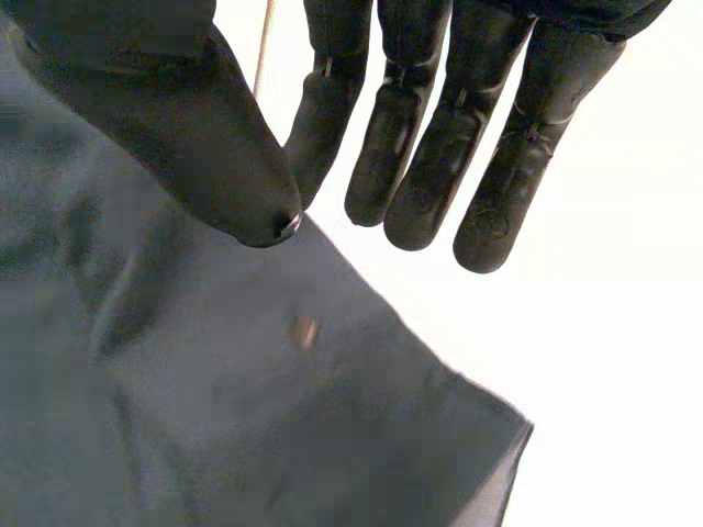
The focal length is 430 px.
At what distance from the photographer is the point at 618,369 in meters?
0.370

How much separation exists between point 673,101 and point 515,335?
0.327 metres

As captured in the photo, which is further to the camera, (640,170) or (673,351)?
(640,170)

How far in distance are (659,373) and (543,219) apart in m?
0.249

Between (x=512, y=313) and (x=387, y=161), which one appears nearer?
(x=387, y=161)

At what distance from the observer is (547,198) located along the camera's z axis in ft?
1.867

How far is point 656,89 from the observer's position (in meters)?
0.471

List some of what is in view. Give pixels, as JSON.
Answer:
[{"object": "tan fleck", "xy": [303, 331]}]

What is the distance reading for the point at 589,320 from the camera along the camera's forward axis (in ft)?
1.430

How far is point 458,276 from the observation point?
44.3 centimetres

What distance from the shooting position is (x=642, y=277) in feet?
1.694

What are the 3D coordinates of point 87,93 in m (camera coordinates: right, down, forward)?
(-0.038, -0.024, 0.063)

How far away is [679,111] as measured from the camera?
0.463 meters

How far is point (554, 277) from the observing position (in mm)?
498

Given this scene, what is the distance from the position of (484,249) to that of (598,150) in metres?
0.494

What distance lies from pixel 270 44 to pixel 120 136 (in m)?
0.830

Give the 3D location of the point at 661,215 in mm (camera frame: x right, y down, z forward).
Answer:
(361, -51, 492)

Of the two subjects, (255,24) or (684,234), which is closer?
(684,234)
